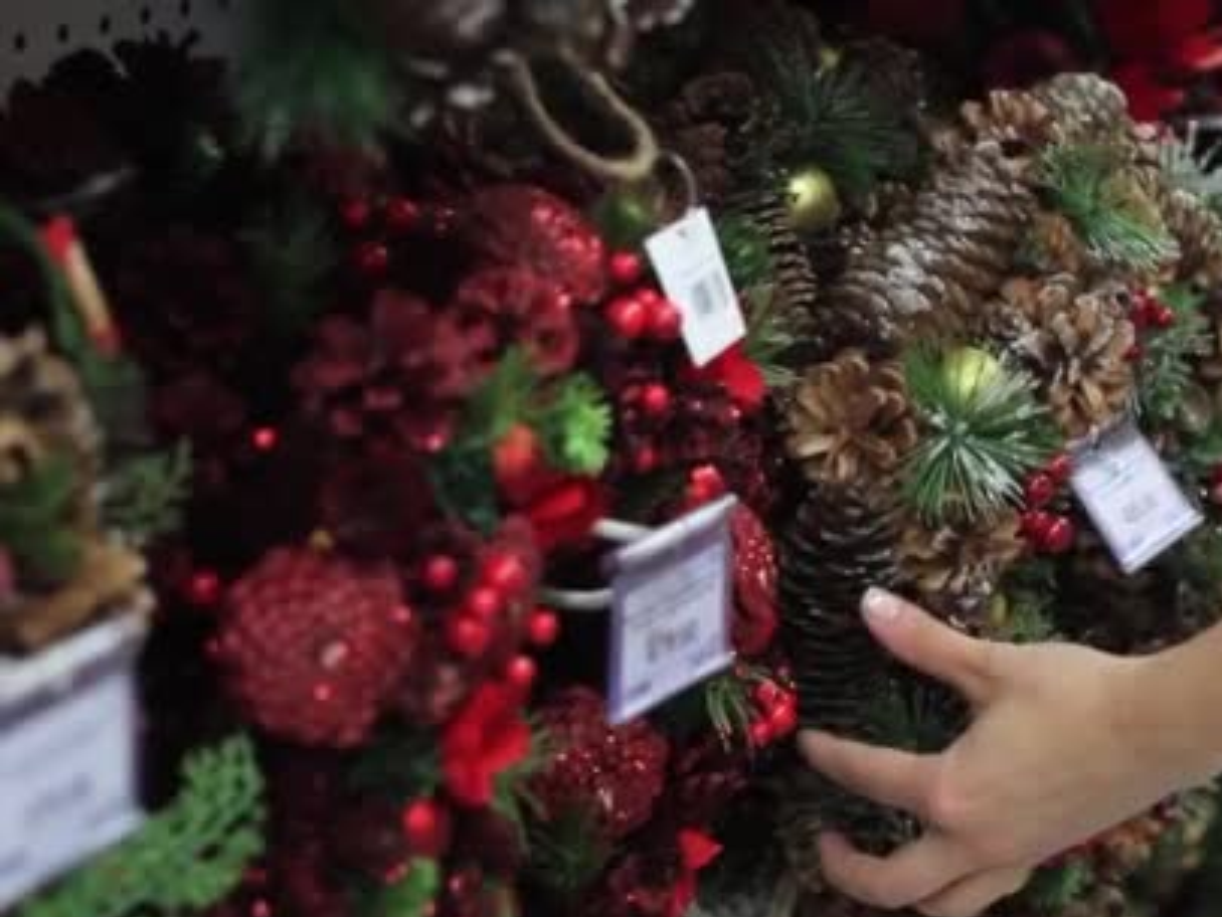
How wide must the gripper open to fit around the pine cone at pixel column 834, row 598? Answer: 0.05 m.
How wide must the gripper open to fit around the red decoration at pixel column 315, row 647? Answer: 0.07 m.
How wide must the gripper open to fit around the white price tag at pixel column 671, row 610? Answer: 0.05 m.
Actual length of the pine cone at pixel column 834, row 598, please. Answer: 0.10 m.
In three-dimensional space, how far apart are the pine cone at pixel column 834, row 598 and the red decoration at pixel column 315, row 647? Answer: 0.36 m.
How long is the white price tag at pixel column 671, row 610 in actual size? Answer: 0.09 m.
